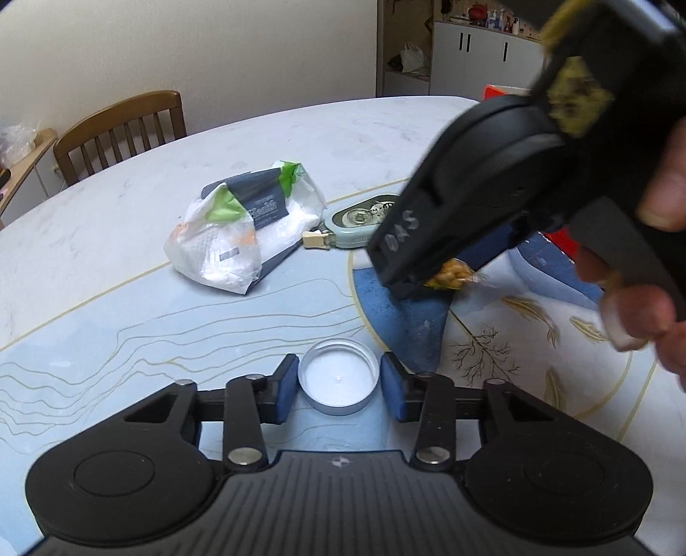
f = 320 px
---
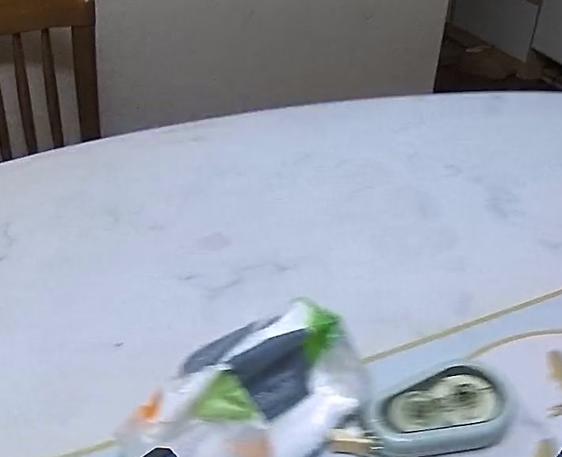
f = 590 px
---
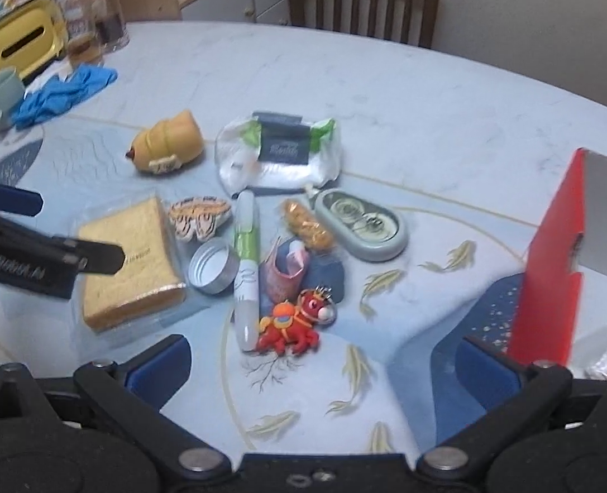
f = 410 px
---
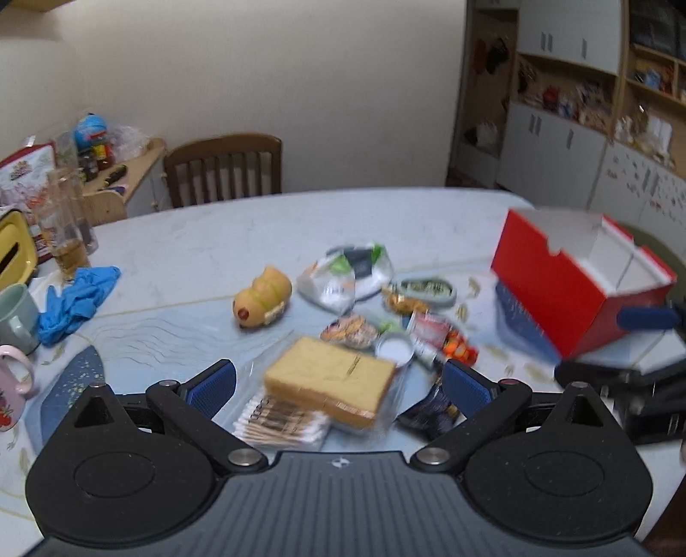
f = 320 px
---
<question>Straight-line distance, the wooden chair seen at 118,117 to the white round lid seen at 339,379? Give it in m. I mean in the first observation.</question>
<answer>Estimated: 1.049m.</answer>
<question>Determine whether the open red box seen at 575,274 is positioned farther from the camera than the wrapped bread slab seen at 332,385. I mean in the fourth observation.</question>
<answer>yes</answer>
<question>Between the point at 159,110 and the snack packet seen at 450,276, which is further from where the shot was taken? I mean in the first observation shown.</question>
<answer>The point at 159,110 is more distant.</answer>
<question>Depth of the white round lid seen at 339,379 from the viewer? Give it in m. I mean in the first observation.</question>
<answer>The camera is 0.162m from the white round lid seen at 339,379.</answer>
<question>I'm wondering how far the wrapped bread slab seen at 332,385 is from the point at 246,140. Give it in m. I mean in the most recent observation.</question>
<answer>Just about 1.056m.</answer>
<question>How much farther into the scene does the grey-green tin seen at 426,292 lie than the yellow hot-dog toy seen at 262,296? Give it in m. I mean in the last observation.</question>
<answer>That's about 0.060m.</answer>
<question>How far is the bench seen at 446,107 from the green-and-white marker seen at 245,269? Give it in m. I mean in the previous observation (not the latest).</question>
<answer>Looks like 0.308m.</answer>
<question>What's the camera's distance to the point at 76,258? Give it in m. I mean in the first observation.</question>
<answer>0.239m, roughly.</answer>
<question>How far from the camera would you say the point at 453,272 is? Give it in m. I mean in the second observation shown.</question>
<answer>Close to 0.383m.</answer>
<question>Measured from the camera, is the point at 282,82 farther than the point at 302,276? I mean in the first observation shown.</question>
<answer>yes</answer>
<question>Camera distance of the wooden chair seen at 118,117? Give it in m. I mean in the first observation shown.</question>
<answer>It's about 0.717m away.</answer>
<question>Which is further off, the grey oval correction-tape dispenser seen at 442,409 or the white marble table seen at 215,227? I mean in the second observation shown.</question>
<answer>The white marble table is farther.</answer>
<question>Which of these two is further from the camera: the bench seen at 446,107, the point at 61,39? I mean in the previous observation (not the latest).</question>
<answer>The point at 61,39 is further.</answer>
